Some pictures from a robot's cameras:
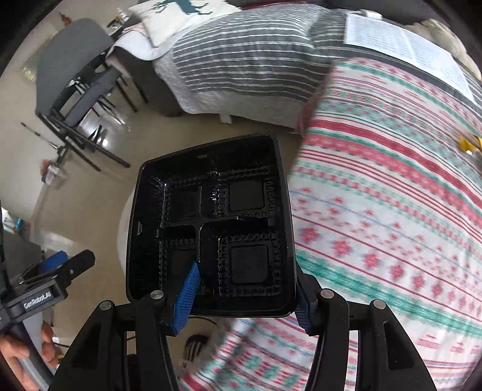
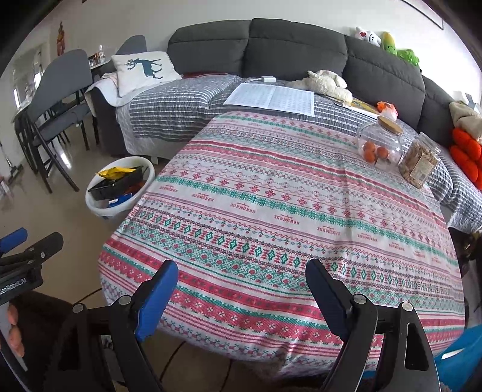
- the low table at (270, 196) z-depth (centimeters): 31.4
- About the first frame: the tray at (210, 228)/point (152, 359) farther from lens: tray at (210, 228)
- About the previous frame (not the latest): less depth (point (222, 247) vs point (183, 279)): point (183, 279)
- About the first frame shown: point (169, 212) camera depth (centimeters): 13.8
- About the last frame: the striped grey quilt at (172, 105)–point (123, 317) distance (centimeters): 74.9
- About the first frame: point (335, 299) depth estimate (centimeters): 6.8
